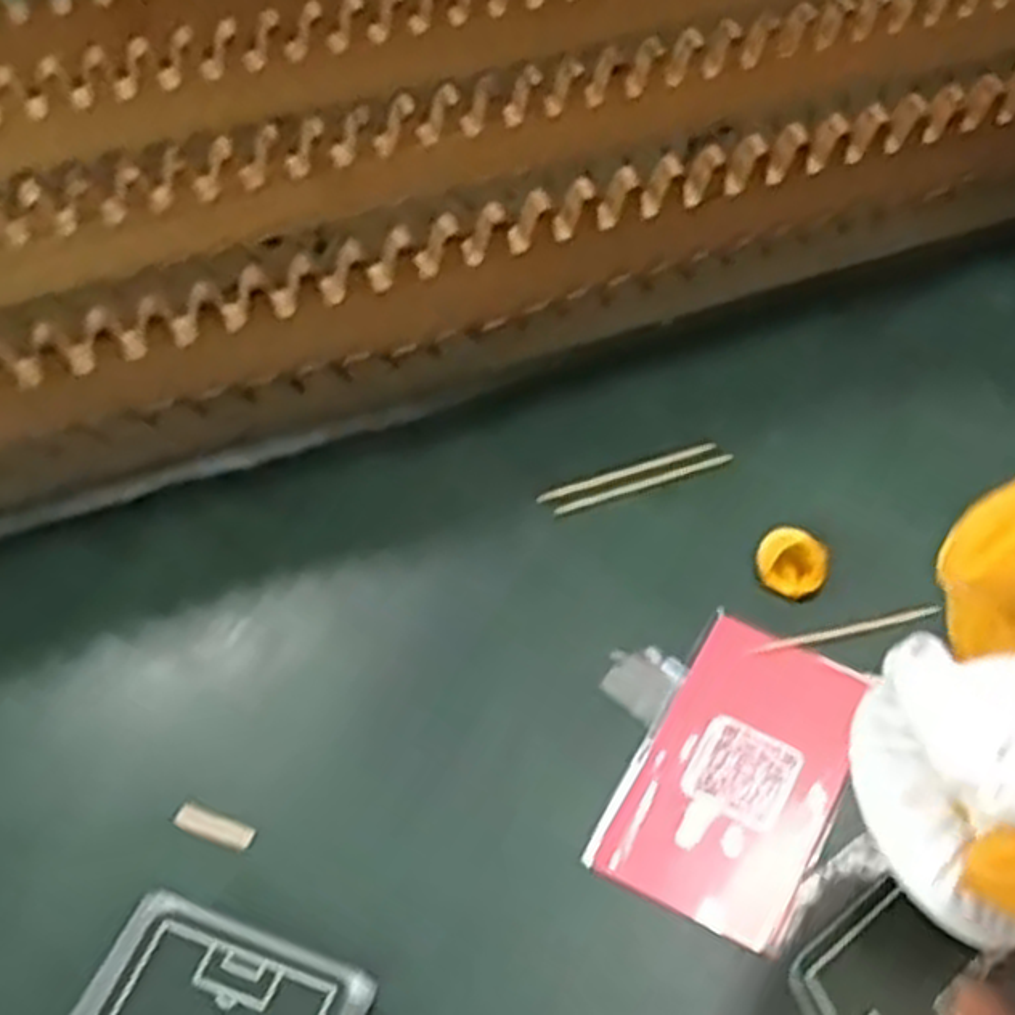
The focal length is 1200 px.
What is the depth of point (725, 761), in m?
0.34
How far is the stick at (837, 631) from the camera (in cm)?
36.7
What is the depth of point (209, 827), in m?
0.33
